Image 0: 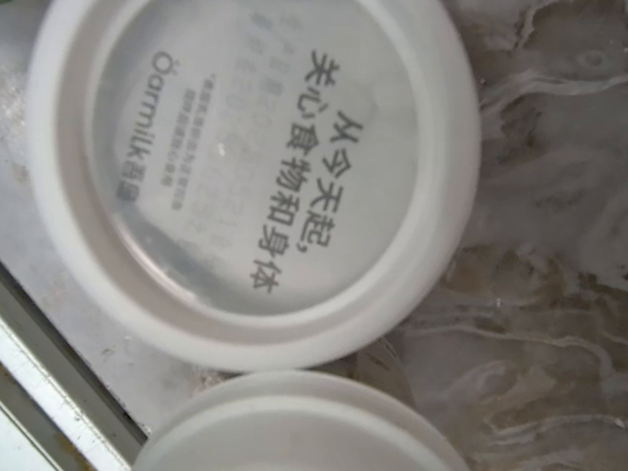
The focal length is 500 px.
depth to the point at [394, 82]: 3.0 in
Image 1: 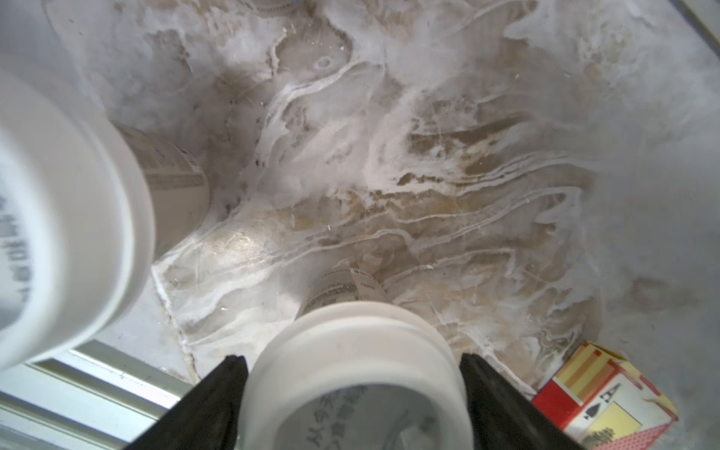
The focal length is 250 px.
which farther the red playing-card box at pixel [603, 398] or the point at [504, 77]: the red playing-card box at pixel [603, 398]
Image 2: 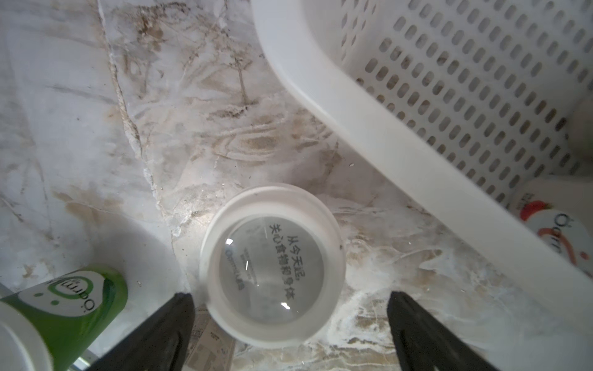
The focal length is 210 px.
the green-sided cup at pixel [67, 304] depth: 5.3 in
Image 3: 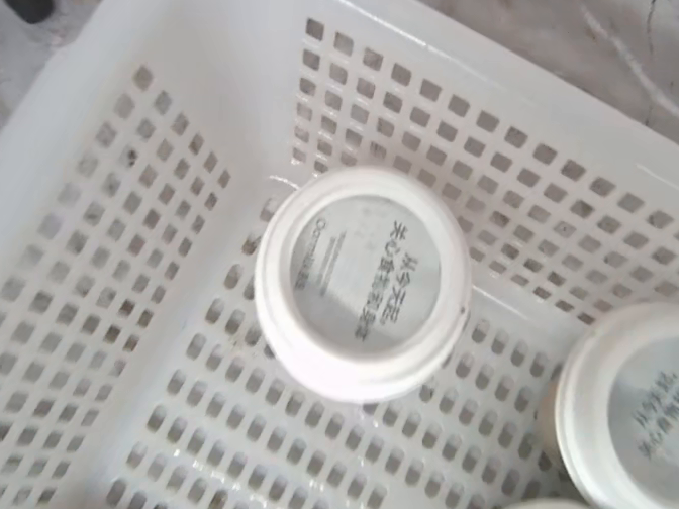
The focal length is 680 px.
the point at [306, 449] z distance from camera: 11.0 in
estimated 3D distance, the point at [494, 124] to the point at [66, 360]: 6.5 in
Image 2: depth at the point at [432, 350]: 2.7 in
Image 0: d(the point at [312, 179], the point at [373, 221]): 0.5 in
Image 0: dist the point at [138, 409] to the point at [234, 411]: 3.9 in
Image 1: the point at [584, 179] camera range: 5.7 in
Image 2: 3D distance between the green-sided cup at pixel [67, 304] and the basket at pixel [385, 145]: 8.1 in
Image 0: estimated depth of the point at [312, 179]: 3.3 in
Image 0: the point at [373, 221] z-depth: 3.1 in
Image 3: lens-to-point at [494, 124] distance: 9.0 in
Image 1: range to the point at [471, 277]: 5.9 in
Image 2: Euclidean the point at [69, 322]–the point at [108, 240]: 2.4 in
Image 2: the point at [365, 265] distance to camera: 6.8 in
